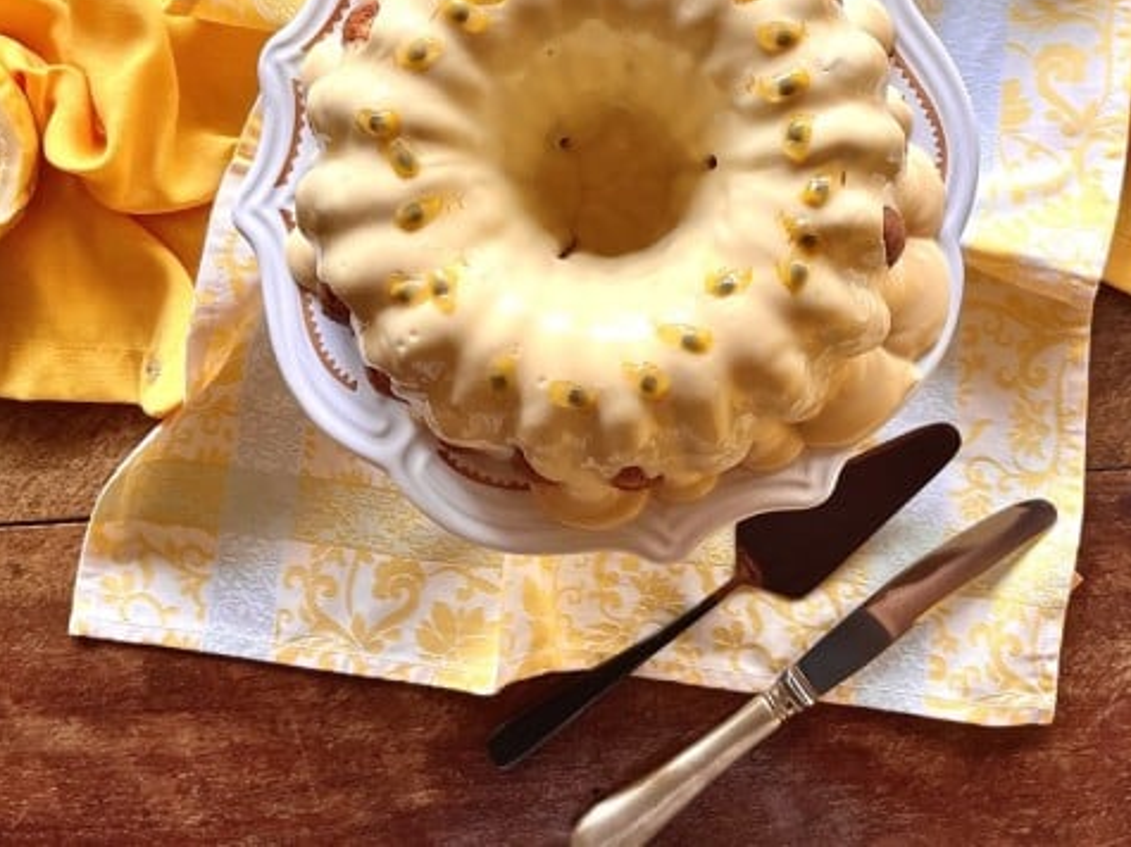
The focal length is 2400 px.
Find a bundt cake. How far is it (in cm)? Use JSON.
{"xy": [617, 189], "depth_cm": 92.1}
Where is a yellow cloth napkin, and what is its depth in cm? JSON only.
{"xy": [1013, 358], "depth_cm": 107.5}
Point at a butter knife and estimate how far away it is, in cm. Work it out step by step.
Pixel: (810, 676)
Edges: (572, 843), (1044, 500)
Span in pixels = √((1044 − 572)² + (843 − 500)²) = 583 px
Real span ≈ 25.3 cm
Distance from the camera = focal length × real span / span in pixels = 2400 × 25.3 / 583 = 104.2 cm
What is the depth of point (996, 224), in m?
1.061
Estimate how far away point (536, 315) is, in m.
0.847
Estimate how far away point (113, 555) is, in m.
1.070
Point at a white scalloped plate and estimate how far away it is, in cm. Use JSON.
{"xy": [291, 153], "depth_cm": 94.7}
